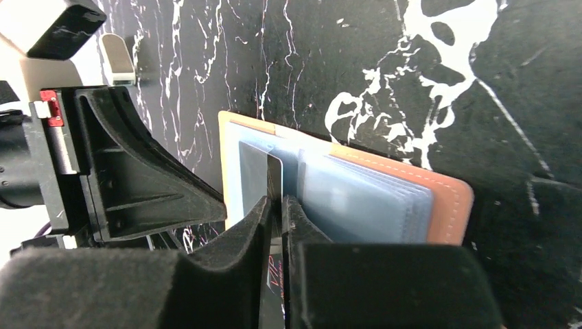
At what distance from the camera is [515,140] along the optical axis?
83mm

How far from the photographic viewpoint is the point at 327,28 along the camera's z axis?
0.13 metres

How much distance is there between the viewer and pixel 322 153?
0.14m

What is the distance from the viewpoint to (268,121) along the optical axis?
17.0 centimetres

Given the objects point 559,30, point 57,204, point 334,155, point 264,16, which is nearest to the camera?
point 559,30

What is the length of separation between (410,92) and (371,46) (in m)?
0.02

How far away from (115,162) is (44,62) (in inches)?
2.82

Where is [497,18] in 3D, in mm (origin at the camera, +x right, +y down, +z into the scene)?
(56, -41, 80)

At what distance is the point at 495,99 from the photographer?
85 mm

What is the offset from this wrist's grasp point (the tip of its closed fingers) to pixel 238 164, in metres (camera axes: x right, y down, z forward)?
(-0.026, -0.020, 0.041)

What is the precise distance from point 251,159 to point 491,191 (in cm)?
11.9

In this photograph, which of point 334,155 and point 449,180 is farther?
point 334,155

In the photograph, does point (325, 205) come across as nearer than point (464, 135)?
No

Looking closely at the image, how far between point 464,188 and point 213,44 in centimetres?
17.7

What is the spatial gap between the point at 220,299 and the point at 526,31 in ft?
0.32

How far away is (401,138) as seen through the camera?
110 mm

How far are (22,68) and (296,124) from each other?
15.8cm

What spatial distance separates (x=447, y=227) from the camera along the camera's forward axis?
3.89 inches

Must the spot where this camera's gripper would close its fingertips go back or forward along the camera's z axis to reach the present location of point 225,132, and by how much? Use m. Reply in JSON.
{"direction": "forward", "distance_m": 0.051}

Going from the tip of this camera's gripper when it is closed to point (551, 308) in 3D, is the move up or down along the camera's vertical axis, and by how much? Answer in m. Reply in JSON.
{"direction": "down", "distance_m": 0.023}

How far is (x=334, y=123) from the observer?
13.3cm

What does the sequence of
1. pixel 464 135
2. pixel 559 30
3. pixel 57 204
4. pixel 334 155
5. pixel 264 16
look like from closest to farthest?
pixel 559 30 < pixel 464 135 < pixel 334 155 < pixel 264 16 < pixel 57 204

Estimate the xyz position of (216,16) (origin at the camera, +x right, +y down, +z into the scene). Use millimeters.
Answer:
(-48, -98, 191)

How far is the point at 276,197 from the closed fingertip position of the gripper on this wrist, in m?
0.005

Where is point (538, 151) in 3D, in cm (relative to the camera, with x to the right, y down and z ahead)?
(6.7, -0.4, 7.9)

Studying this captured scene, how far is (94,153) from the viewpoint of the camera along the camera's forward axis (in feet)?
0.59

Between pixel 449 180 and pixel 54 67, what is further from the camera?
pixel 54 67
